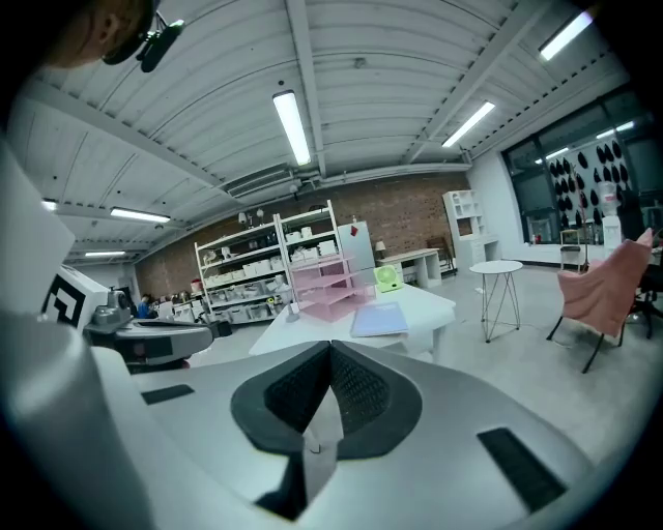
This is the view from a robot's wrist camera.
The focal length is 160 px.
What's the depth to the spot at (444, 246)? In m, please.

3.098 m.

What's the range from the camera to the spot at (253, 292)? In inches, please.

Looks like 108.4 in.

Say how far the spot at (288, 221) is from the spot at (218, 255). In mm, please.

Somewhere around 1686 mm.

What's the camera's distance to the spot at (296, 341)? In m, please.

Close to 0.532 m.

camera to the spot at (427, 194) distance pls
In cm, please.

Its depth is about 309.7 cm.

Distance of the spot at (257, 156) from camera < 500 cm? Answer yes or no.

yes

